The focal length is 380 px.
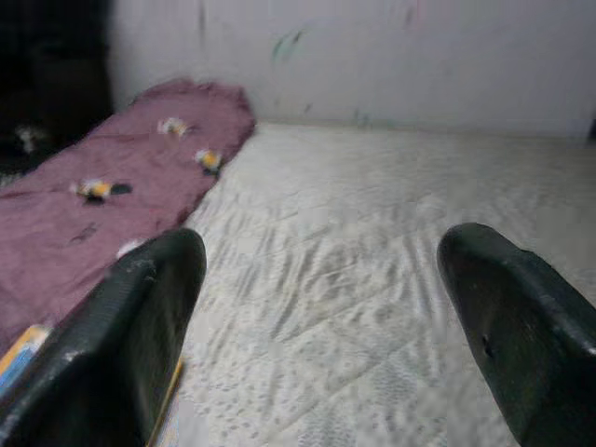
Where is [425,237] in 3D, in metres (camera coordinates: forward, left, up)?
(0.746, -0.246, -0.023)

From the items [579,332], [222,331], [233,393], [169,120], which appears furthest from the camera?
[169,120]

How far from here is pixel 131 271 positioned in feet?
0.23

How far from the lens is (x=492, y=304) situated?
0.254ft

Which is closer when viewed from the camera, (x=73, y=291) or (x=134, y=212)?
(x=73, y=291)

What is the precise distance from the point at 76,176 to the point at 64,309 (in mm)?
497

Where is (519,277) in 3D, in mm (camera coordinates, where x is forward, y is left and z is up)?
(69, -40, -10)

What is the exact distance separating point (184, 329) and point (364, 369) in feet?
1.37

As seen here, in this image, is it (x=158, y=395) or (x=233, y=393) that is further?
(x=233, y=393)

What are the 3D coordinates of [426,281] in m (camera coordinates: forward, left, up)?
(0.620, -0.208, -0.092)

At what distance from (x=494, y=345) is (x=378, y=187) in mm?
883

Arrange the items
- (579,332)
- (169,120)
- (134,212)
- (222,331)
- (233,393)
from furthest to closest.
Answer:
(169,120) > (134,212) > (222,331) > (233,393) > (579,332)

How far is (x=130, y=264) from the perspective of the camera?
7.3 centimetres

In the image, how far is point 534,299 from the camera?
0.212ft

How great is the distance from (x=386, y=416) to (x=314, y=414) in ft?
0.26

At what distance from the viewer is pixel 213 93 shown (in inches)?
53.20

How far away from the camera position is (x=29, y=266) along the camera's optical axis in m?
0.59

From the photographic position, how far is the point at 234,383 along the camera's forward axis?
0.45 metres

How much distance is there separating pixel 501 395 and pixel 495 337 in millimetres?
12

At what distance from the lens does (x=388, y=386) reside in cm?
44.4

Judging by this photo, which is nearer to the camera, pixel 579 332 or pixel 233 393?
pixel 579 332

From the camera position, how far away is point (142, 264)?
7.3 centimetres

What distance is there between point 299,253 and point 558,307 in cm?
62.4
